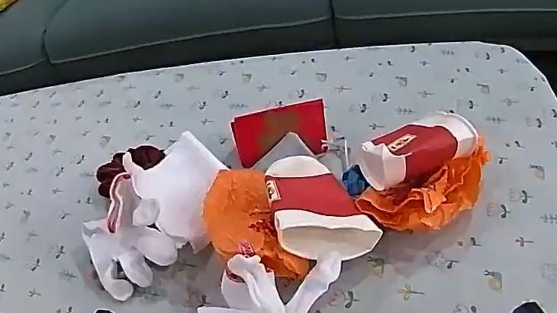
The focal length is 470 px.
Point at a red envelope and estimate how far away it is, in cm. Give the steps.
Position in the image: (258, 129)
Edges: (235, 142), (326, 124)
Span in pixels = √((326 − 235)² + (142 − 124)²) = 93 px
Physical span ≈ 9.3 cm
Distance from the camera = focal length × physical span ÷ span in pixels = 470 × 9.3 ÷ 93 = 47.0 cm
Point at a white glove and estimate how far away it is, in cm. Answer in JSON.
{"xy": [122, 243], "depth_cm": 37.8}
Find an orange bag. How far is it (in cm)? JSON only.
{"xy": [236, 211], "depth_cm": 38.4}
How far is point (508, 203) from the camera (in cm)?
40.2
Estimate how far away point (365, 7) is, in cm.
92.6
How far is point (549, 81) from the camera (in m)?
1.191
